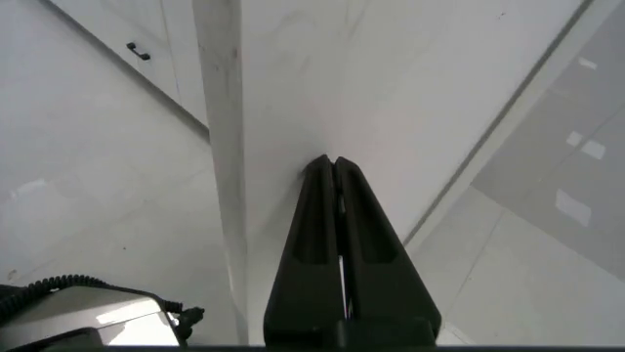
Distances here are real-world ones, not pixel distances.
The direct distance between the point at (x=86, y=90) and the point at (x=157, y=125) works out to 14 inches.
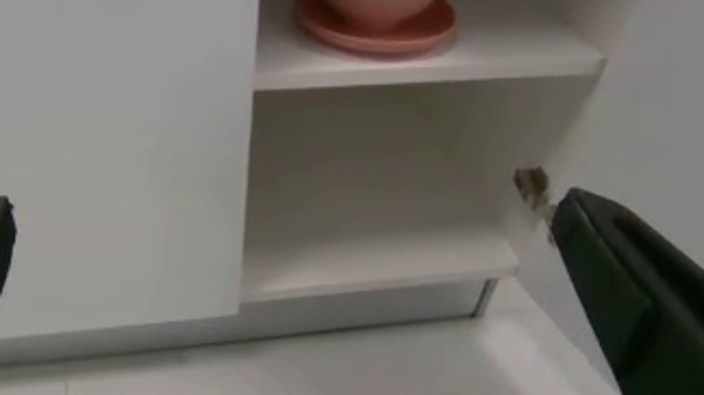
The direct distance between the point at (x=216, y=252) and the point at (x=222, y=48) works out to 9 inches.
